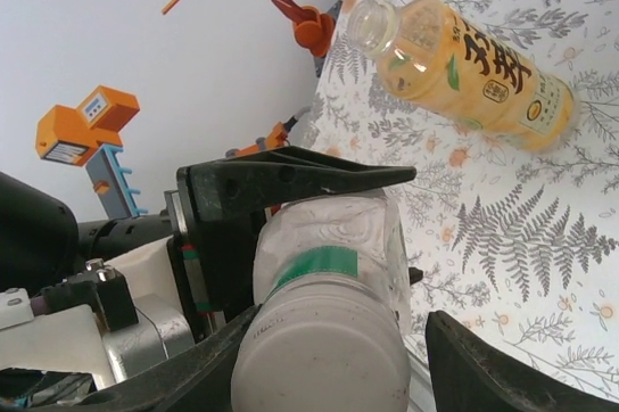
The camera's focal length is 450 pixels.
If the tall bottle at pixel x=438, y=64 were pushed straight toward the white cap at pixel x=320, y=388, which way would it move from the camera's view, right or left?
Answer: left
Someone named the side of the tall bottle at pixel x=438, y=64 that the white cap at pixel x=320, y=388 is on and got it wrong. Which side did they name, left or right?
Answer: right
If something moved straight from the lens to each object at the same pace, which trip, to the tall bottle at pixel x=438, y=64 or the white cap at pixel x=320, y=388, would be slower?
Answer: the tall bottle
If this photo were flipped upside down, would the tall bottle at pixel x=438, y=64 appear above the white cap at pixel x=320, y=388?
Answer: no
